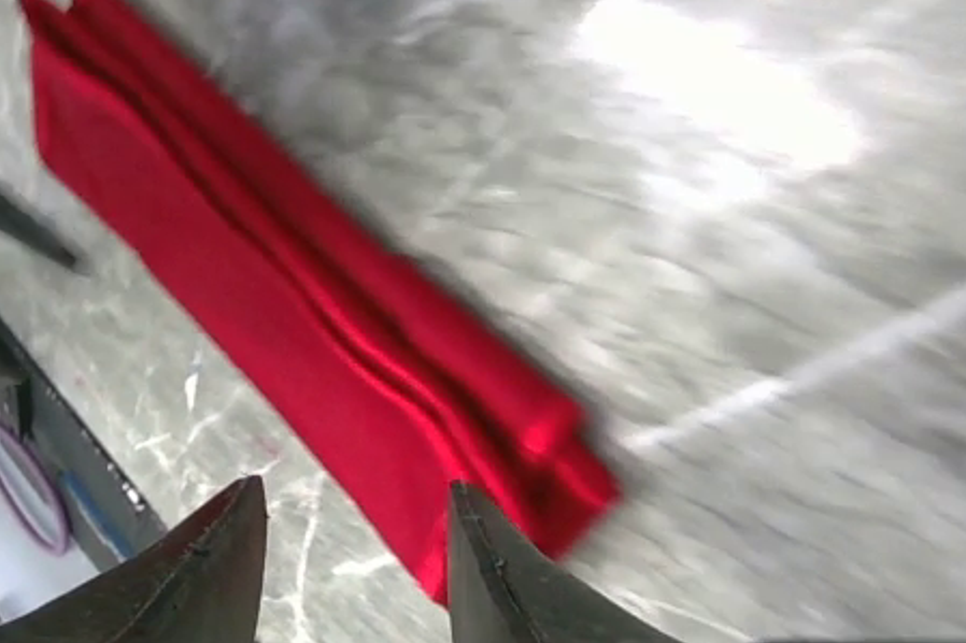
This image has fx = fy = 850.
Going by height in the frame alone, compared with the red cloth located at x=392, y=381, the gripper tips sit lower.
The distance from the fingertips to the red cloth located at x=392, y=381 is 3.0 inches.
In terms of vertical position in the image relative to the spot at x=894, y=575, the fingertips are further up.
